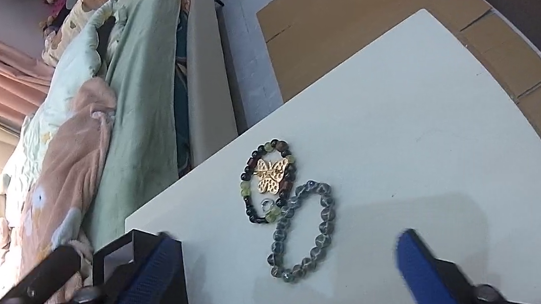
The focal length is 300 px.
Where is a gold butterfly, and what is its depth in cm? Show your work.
Position in the image: (270, 174)
Endpoints: (261, 193), (273, 162)
Span in the image = sqrt((273 - 261)^2 + (193 - 162)^2) = 33 px
Actual span ≈ 2.9 cm
Depth = focal length * actual span / span in the image = 300 * 2.9 / 33 = 26.4 cm
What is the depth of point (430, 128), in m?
0.191
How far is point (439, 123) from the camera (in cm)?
18.7
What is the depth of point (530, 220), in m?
0.129
